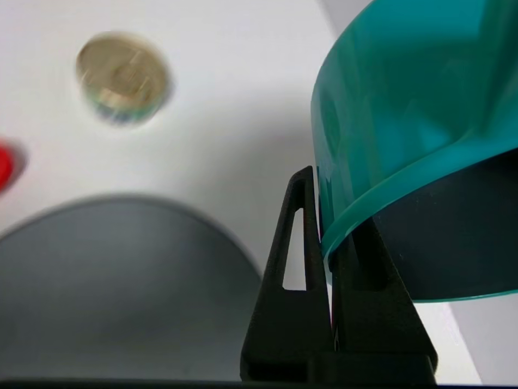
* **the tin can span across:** 7.0 cm.
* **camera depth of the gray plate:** 25.8 cm.
